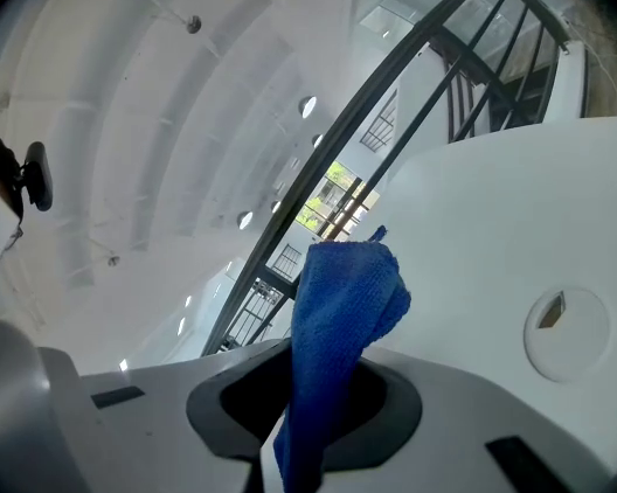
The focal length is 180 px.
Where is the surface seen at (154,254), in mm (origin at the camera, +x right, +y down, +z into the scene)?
(-3602, 143, 3384)

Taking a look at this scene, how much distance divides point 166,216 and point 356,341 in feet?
16.48

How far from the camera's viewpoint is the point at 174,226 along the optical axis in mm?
4017

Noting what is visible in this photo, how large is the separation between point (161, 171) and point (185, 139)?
2.617 feet

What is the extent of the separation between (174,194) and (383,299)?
4.83 metres

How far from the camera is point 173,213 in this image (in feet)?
12.37

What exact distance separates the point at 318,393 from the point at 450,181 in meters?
0.34

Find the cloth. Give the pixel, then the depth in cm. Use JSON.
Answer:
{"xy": [345, 298], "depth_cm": 8.2}

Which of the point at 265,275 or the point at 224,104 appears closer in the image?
the point at 265,275

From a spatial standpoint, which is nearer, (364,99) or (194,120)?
(364,99)

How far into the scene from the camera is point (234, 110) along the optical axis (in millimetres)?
3402

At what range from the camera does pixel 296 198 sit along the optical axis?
710 mm

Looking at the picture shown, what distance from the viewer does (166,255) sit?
3.67 metres

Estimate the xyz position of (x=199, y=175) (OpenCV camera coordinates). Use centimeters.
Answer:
(-270.8, -178.1, 385.8)

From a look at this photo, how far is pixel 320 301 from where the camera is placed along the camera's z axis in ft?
0.29

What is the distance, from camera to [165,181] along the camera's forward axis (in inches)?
121.43

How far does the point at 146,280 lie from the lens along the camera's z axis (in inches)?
120.54

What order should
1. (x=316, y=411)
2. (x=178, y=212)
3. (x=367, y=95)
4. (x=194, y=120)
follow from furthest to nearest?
(x=178, y=212)
(x=194, y=120)
(x=367, y=95)
(x=316, y=411)
